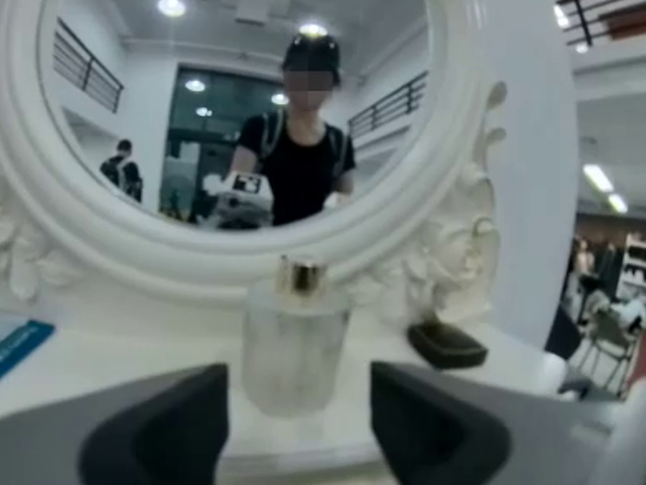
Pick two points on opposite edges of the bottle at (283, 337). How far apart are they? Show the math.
Actual span ≈ 6.1 cm
Endpoints: (241, 329), (342, 350)
Span in the image = sqrt((342 - 241)^2 + (350 - 329)^2) = 103 px
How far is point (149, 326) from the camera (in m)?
0.18
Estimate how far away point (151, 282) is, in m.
0.17
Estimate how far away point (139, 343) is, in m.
0.18
